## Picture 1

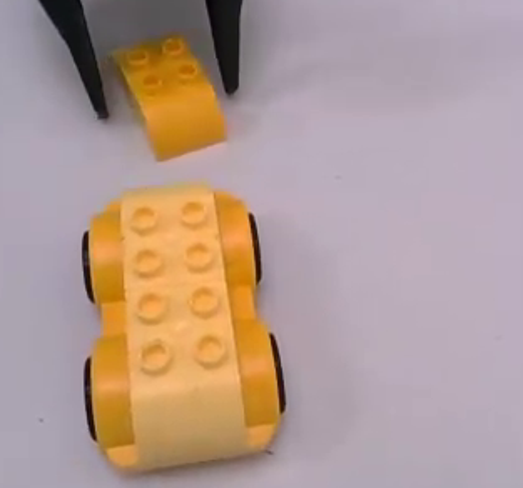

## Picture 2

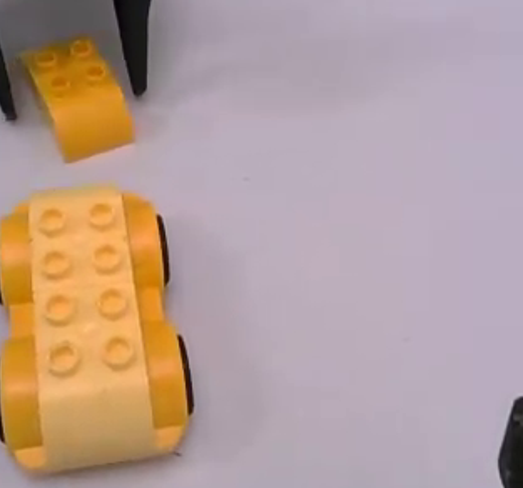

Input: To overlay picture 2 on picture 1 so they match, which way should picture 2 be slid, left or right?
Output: right
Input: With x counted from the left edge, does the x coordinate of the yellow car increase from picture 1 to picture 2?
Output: no
